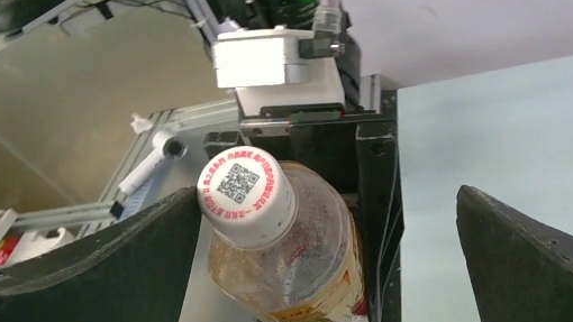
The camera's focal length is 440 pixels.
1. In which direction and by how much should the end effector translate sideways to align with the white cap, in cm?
left 2.8 cm
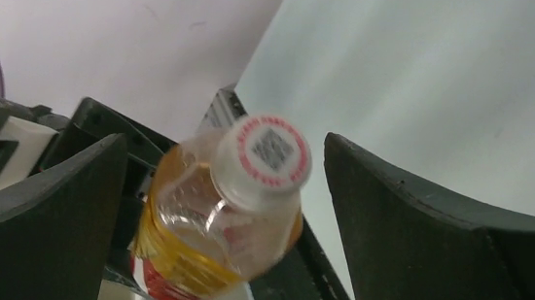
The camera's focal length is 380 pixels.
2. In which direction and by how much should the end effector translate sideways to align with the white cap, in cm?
right 1.2 cm
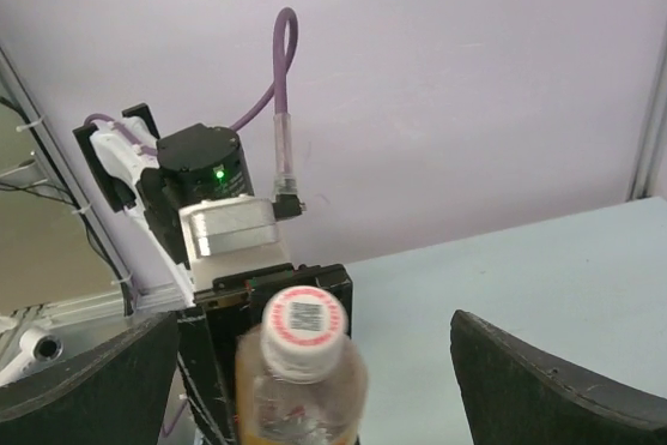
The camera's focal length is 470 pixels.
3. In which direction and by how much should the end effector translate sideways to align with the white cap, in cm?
left 0.3 cm
